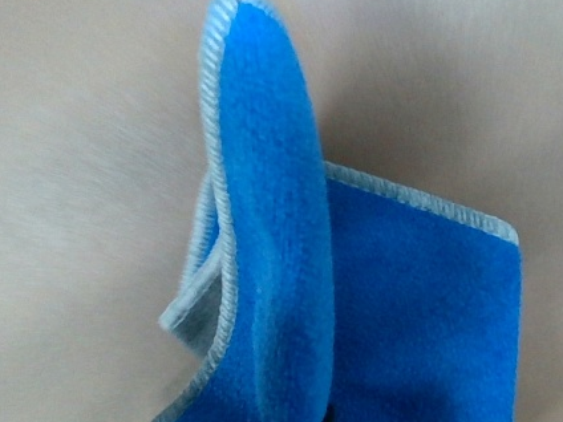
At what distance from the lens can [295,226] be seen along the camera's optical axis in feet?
0.437

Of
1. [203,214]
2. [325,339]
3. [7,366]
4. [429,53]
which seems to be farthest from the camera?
[7,366]

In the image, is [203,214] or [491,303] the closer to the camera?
[491,303]

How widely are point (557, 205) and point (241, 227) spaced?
0.341ft

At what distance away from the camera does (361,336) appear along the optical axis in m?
0.170

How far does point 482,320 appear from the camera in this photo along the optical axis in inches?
6.44

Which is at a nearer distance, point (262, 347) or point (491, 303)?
point (262, 347)

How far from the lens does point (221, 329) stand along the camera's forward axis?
183 mm

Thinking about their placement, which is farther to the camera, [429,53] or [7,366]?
[7,366]

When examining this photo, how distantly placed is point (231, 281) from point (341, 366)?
0.154ft

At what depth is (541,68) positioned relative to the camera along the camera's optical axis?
15.0 centimetres

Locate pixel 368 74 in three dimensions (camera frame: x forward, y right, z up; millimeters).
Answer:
(162, 28, 43)

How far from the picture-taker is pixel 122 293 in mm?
214

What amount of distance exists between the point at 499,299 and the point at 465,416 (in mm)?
40

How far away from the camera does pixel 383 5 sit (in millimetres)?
154

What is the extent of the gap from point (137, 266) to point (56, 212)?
36 mm

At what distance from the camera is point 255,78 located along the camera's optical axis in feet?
0.450

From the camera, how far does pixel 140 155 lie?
0.623ft

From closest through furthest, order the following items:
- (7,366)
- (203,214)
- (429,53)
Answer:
(429,53)
(203,214)
(7,366)

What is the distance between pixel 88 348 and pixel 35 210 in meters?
0.064

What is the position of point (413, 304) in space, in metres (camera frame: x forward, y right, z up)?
(0.167, 0.044, -0.031)

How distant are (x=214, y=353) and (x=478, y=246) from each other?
9.9 centimetres

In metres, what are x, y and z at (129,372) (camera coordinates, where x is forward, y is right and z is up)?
(0.228, -0.066, -0.071)
